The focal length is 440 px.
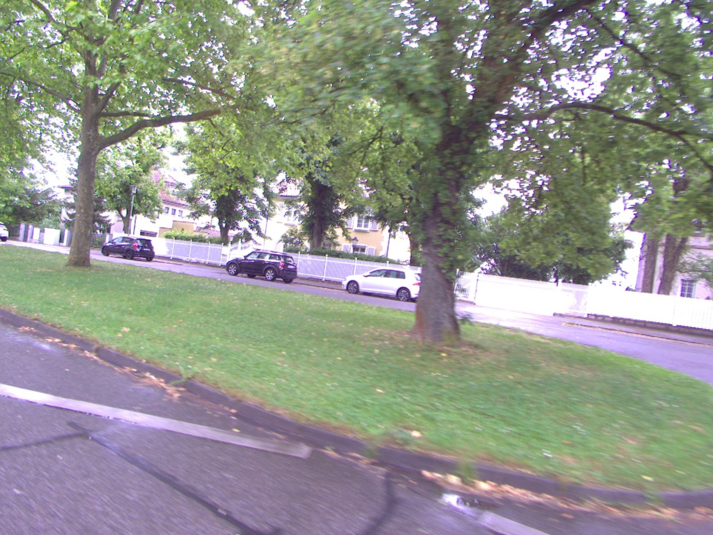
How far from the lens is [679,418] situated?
5.38 meters

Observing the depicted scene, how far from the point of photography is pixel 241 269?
79.4 feet

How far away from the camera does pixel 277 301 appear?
12.0m

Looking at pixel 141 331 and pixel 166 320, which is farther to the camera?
pixel 166 320

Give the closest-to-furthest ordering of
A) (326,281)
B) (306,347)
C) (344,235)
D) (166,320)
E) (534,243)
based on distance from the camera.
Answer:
(306,347) → (166,320) → (534,243) → (326,281) → (344,235)

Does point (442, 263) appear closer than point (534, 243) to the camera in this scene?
Yes

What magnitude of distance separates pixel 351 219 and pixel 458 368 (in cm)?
2673

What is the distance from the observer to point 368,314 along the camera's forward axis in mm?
11673

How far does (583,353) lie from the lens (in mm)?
9263

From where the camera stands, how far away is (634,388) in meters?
6.62

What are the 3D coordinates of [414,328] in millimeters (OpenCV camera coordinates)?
(1215, 1242, 9300)

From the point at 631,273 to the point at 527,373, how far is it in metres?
23.4

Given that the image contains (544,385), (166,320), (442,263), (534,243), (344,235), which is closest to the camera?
(544,385)

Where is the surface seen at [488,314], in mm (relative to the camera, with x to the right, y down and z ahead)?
(5192, 1808, 17331)

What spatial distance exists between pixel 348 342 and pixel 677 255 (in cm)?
1986

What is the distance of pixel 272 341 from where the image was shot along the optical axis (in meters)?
7.35

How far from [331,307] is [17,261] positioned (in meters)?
13.5

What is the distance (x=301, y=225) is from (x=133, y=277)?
19437 millimetres

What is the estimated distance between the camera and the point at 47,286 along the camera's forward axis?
37.4 feet

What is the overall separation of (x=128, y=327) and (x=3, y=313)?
114 inches

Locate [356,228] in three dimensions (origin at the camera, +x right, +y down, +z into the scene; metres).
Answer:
(-0.04, -3.17, 37.73)

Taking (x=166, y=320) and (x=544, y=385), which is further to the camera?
(x=166, y=320)

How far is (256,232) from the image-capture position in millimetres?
37096
